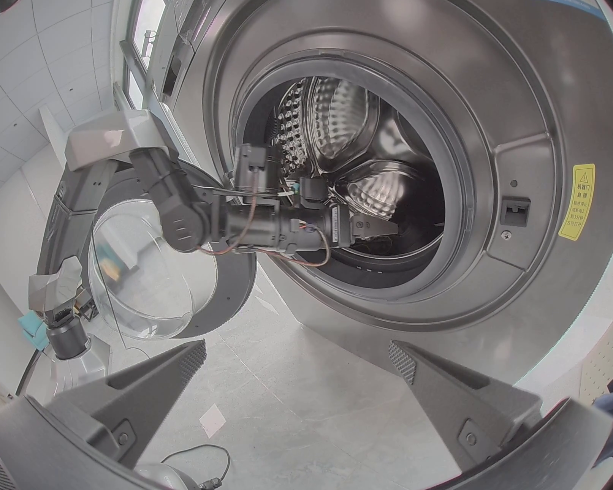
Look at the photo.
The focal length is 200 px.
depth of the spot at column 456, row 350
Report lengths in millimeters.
approx. 222 mm
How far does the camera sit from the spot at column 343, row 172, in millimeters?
approx. 535 mm
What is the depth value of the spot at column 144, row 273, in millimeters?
approx. 334 mm
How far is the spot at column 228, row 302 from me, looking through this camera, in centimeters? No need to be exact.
approx. 43 cm
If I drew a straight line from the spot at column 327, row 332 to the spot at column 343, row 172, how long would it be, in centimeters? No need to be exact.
approx. 46 cm
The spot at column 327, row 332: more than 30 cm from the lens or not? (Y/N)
Y
